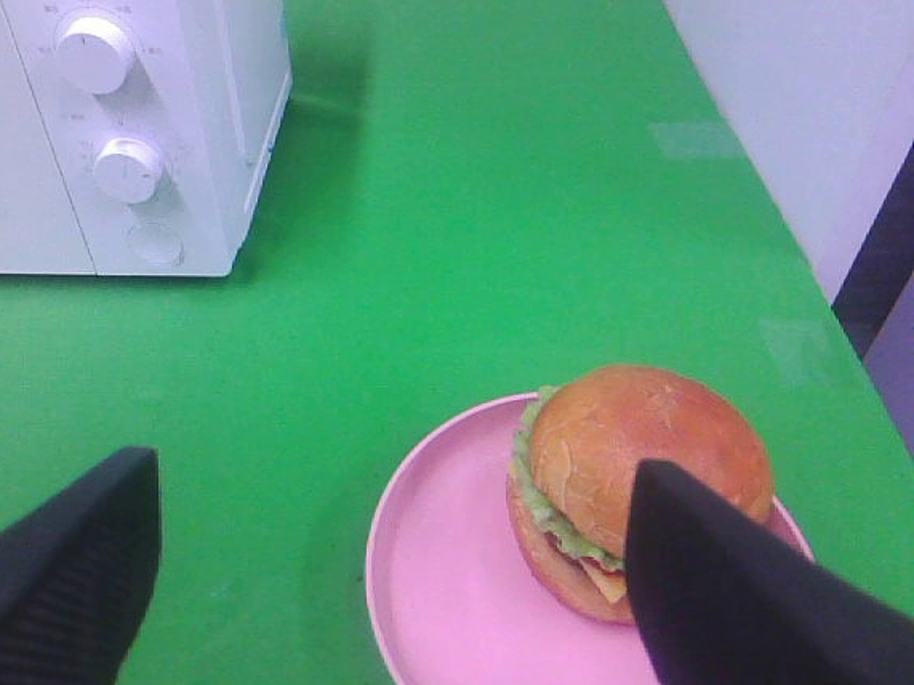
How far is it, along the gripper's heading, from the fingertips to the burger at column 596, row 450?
19.4 centimetres
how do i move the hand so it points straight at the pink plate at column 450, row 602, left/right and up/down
right: 2.7 centimetres and down: 20.2 centimetres
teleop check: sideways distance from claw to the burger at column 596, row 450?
right: 8.6 centimetres
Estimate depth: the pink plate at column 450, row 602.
38.8 centimetres
